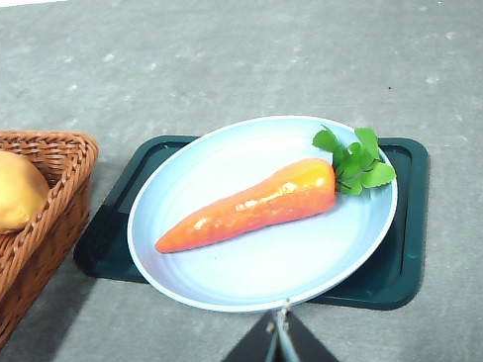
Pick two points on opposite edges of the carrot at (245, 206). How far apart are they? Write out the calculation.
True size ≈ 12.6 cm
Edge pixels: (166, 231), (334, 179)
Apparent size = √((334 − 166)² + (231 − 179)²) = 176 px
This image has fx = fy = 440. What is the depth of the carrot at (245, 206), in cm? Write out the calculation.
Distance = focal length × true size ÷ apparent size = 440 × 12.6 ÷ 176 = 31.5 cm
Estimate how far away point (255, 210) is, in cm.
31.5
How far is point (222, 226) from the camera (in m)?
0.317
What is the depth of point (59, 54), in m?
0.621
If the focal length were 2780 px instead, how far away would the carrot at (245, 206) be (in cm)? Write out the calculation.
Distance = focal length × true size ÷ apparent size = 2780 × 12.6 ÷ 176 = 199.0 cm
